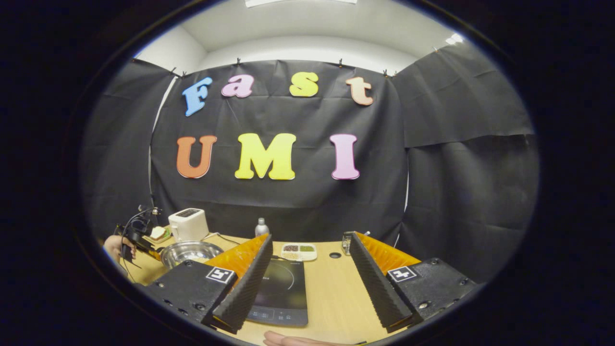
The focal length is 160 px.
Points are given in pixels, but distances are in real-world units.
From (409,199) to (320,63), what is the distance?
134.5 cm

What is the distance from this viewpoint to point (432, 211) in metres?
0.639

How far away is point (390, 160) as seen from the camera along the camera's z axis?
34.84 inches

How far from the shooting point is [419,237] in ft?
2.263

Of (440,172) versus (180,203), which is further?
(180,203)

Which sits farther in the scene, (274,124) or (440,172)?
(274,124)

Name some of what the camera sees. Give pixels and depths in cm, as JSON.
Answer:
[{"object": "cooktop", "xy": [284, 289], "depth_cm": 34.2}, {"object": "pot", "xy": [190, 251], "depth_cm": 45.3}]

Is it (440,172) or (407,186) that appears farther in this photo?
(407,186)

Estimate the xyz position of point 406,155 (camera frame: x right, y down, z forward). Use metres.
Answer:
(0.647, -0.163, 0.873)

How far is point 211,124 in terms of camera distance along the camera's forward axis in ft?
2.800

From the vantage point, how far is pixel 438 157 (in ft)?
2.022

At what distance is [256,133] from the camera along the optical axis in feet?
2.948

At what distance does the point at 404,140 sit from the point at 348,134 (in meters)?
0.403

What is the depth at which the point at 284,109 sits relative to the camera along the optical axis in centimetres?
92.2

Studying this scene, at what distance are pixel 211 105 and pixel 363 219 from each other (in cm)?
138.0

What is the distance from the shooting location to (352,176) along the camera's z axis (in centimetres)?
88.1

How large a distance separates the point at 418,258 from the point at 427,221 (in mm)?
272

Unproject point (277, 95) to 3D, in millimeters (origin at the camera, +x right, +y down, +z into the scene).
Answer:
(-216, -643, 922)
